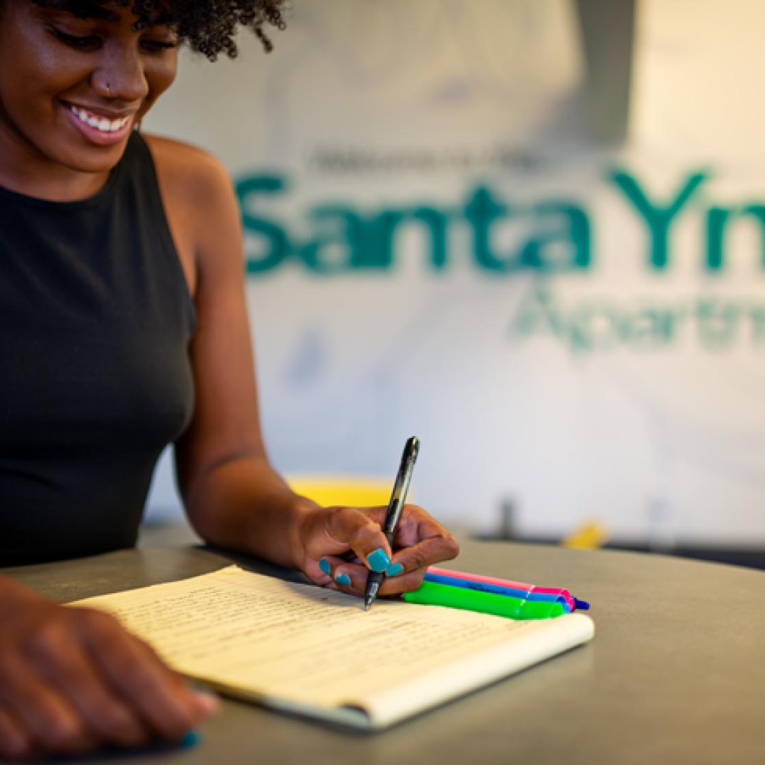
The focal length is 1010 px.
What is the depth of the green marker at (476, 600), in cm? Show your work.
Edge pixels: (412, 591), (563, 615)
True size across the view ≈ 12.5 cm
Apparent size = √((563 − 412)² + (615 − 591)²) = 153 px
Distance from the camera = focal length × true size / apparent size = 1010 × 12.5 / 153 = 82.5 cm
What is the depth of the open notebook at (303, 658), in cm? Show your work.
Edge pixels: (74, 602), (528, 668)
True size across the view ≈ 31.9 cm
Apparent size = √((528 − 74)² + (668 − 602)²) = 459 px
Distance from the camera = focal length × true size / apparent size = 1010 × 31.9 / 459 = 70.2 cm
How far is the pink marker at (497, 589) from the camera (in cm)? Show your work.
Edge pixels: (427, 570), (589, 603)
True size across the view ≈ 13.8 cm
Apparent size = √((589 − 427)² + (603 − 570)²) = 165 px
Distance from the camera = focal length × true size / apparent size = 1010 × 13.8 / 165 = 84.5 cm
